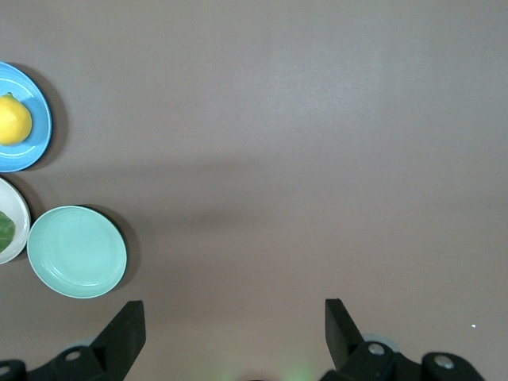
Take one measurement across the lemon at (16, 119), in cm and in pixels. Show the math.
Actual size ≈ 7.6 cm
Endpoints: (16, 99), (16, 143)
Apparent size = 143 - 99 = 44 px
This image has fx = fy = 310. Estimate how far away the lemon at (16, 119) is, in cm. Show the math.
Distance from the camera = focal length × actual size / apparent size = 310 × 7.6 / 44 = 53.5 cm
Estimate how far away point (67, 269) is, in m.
0.630
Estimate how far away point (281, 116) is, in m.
0.561
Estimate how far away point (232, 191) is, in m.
0.596
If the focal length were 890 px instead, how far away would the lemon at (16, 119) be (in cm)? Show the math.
Distance from the camera = focal length × actual size / apparent size = 890 × 7.6 / 44 = 153.7 cm
